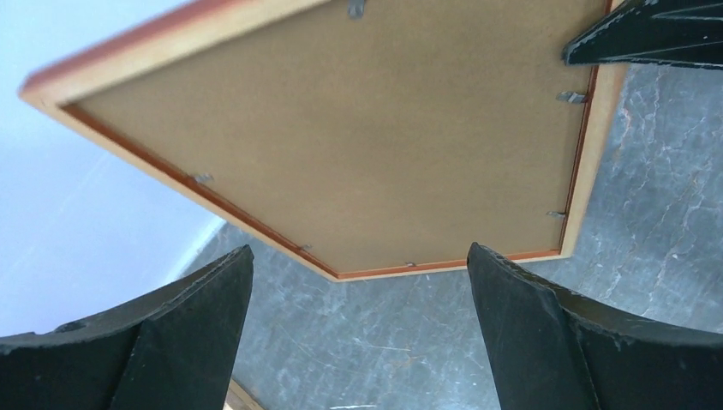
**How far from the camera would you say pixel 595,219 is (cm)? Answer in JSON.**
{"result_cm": 47}

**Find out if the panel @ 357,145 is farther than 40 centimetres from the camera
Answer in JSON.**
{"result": false}

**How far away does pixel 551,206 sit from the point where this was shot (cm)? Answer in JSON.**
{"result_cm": 35}

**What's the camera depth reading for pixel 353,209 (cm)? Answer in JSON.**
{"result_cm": 37}

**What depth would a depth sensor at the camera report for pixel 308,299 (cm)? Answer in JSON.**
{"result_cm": 59}

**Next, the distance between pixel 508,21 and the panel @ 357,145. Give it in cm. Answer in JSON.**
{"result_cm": 13}

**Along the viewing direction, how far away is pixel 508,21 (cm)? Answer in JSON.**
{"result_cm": 18}

